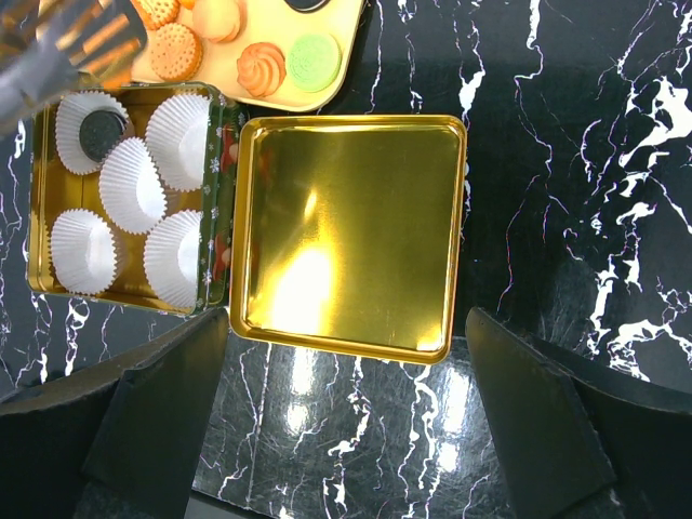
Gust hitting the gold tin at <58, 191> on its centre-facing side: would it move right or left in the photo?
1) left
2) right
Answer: 1) left
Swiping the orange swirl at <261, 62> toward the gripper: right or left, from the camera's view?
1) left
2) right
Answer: 2) right
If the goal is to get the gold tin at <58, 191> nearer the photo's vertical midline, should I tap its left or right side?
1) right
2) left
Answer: 2) left
